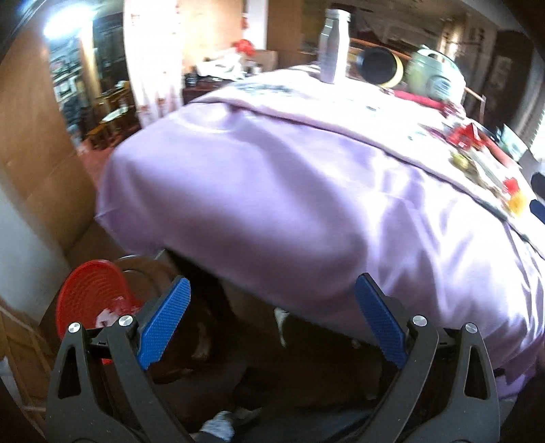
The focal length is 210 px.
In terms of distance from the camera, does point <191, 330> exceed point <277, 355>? No
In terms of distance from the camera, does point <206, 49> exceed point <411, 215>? Yes
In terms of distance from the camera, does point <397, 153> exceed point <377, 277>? Yes
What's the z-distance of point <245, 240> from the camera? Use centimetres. 12.9 cm
